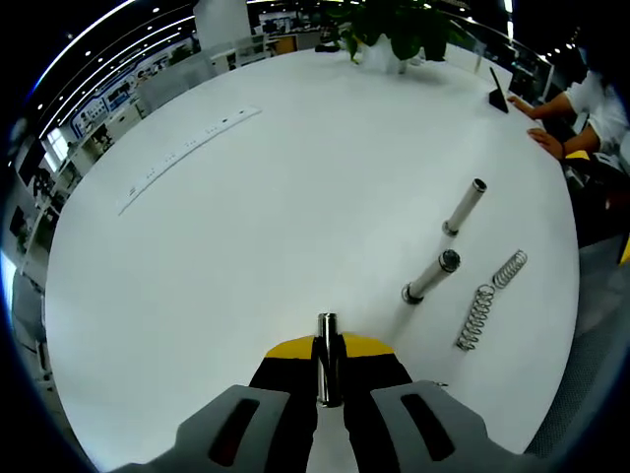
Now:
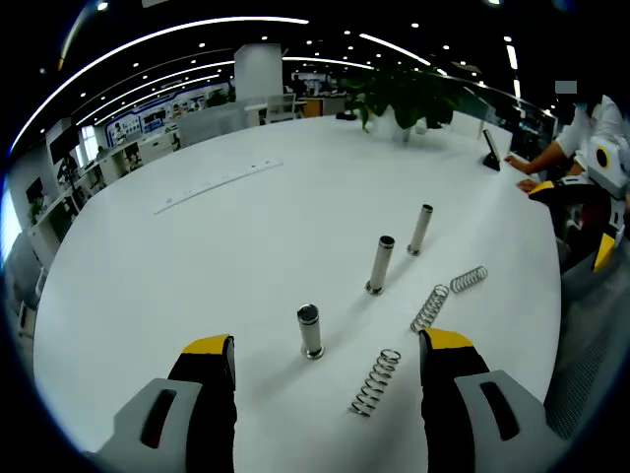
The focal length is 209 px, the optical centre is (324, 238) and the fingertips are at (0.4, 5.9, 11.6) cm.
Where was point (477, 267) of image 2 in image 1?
[516, 252]
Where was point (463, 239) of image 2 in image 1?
[495, 209]
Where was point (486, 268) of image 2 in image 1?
[524, 252]
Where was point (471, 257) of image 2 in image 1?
[504, 235]
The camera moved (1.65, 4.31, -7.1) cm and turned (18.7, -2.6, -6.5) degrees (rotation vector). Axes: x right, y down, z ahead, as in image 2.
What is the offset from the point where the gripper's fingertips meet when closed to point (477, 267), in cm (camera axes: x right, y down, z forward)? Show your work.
Match in image 1: (516, 252)
Lens distortion: large, but it has little effect on this depth
With the camera's turn undone = (516, 252) rotated by (-18.7, 2.6, 6.5) degrees = (548, 354)
Shift in y = 354 − 267 = 87 px
Pixels from centre = 354 − 238 = 116 px
Depth = (focal length × move down − pixels from centre × move ahead) / shift = (209 × 4.31 − 116 × (-7.1)) / 87 = (900.79 − (-823.6)) / 87 = 1724.39 / 87 = 19.8 cm
Right of the camera ≈ 18.3 cm
Down from the camera ≈ 3.4 cm
Offset = (right, down, depth) − fingertips = (18.3, 3.4, 19.8) − (0.4, 5.9, 11.6) = (17.9, -2.5, 8.2) cm
Between the fingers? no
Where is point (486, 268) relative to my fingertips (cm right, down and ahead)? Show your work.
Match in image 1: (524, 252)
Lens distortion: large, but it has little effect on this depth
With the camera's turn undone = (524, 252) rotated by (-18.7, 2.6, 6.5) degrees = (558, 355)
Shift in y = 355 − 268 = 87 px
Pixels from centre = 355 − 238 = 117 px
Depth = (focal length × move down − pixels from centre × move ahead) / shift = (209 × 4.31 − 117 × (-7.1)) / 87 = (900.79 − (-830.7)) / 87 = 1731.49 / 87 = 19.9 cm
Right of the camera ≈ 20.1 cm
Down from the camera ≈ 3.7 cm
Offset = (right, down, depth) − fingertips = (20.1, 3.7, 19.9) − (0.4, 5.9, 11.6) = (19.7, -2.2, 8.3) cm
Between the fingers? no
